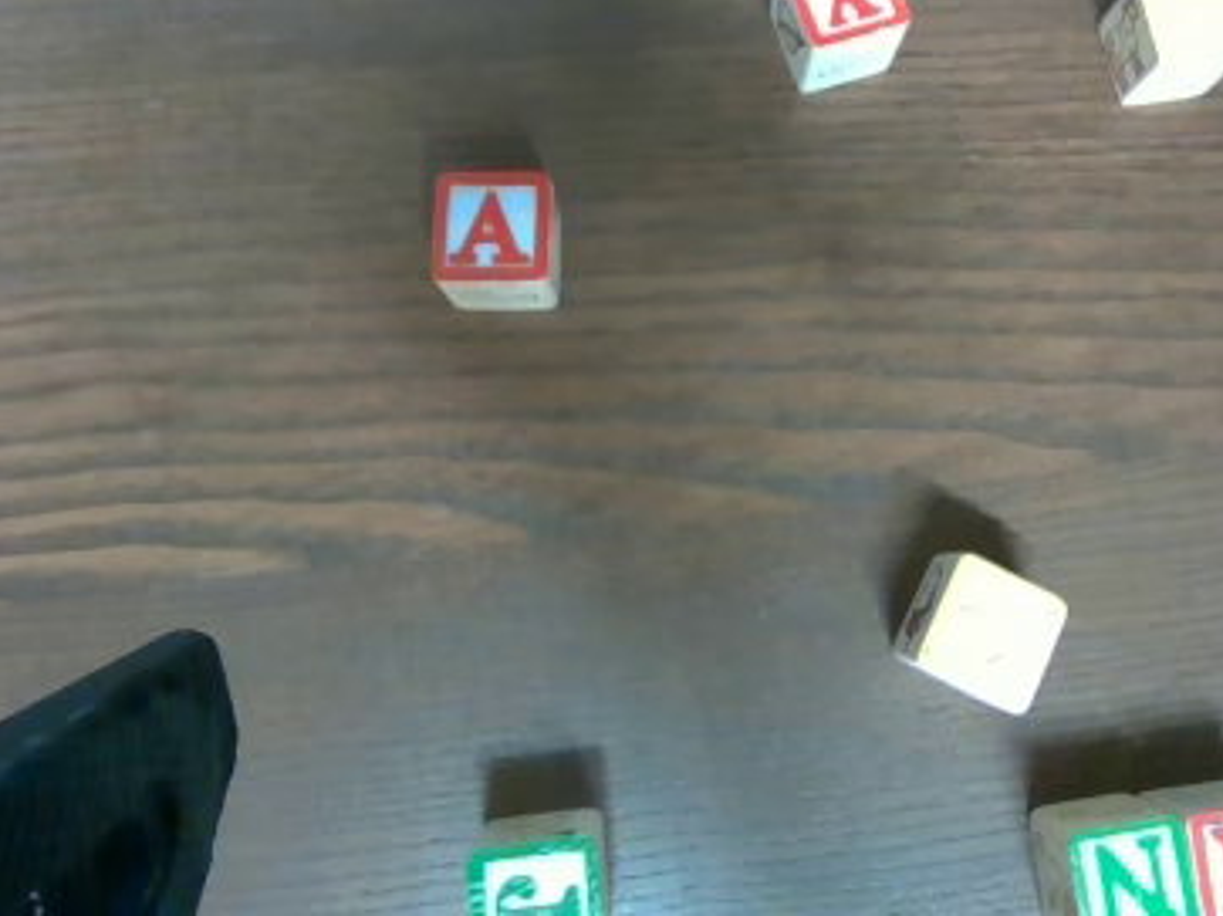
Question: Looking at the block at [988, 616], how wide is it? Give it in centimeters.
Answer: 3.5

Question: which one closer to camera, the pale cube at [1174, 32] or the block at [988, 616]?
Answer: block

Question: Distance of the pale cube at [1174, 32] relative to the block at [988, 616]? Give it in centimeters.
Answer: 17.4

